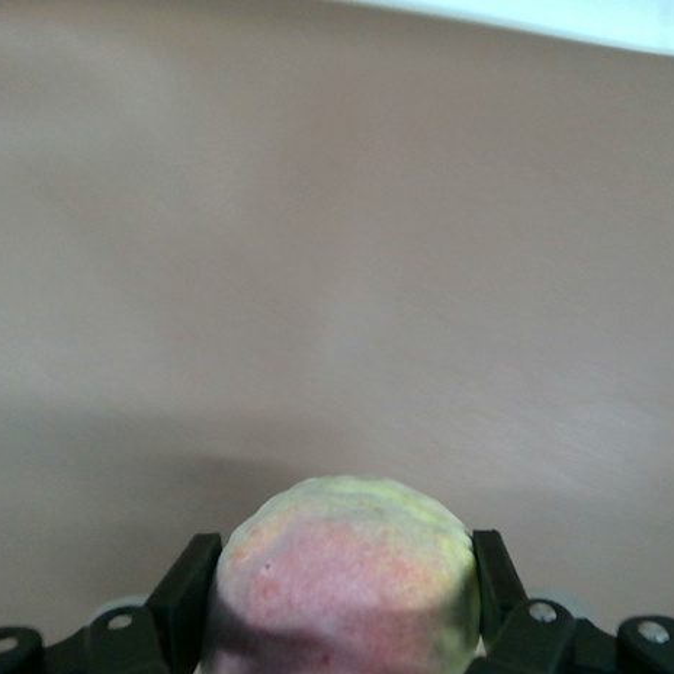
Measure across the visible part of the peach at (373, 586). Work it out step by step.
Real size ≈ 6.2 cm
Opposite edges: (212, 586), (477, 586)
Size in pixels = 477 - 212 = 265 px
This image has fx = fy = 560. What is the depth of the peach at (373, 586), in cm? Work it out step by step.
Distance from the camera = focal length * real size / size in pixels = 560 * 6.2 / 265 = 13.1 cm
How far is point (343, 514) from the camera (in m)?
0.134
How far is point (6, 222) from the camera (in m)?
0.287
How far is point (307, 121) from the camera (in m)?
0.308
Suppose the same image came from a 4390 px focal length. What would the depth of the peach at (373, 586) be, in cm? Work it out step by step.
Distance from the camera = focal length * real size / size in pixels = 4390 * 6.2 / 265 = 102.7 cm
